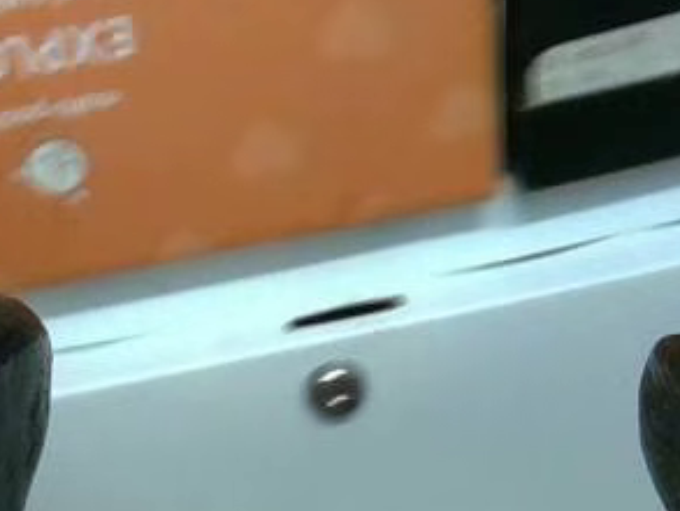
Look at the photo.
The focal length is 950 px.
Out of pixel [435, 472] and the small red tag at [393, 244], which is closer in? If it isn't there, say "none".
none
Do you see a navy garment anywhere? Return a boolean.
False
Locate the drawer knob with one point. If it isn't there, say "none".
[337, 393]
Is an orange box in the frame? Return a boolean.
True
